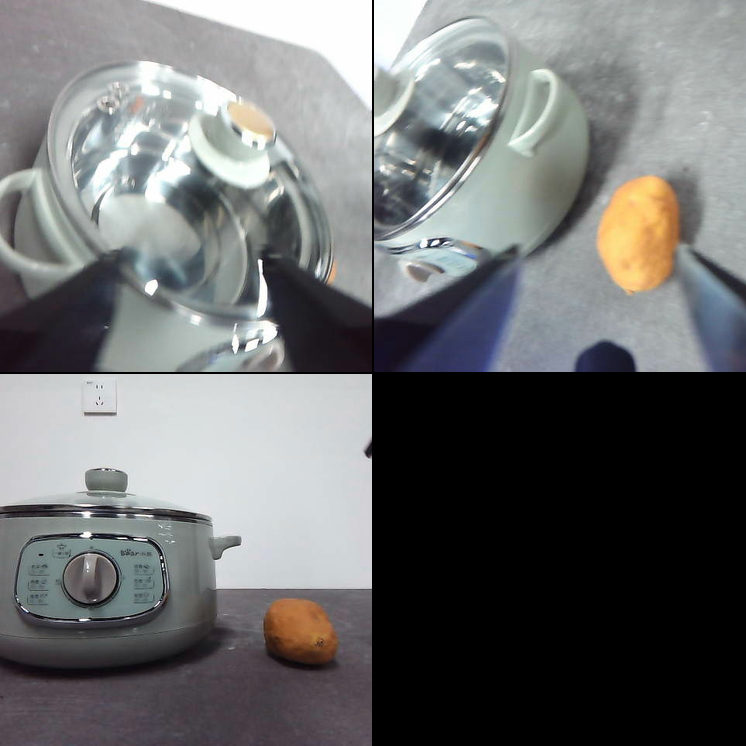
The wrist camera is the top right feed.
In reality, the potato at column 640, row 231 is 2.6 in wide.
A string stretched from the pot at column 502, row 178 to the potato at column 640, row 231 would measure 4.7 in.
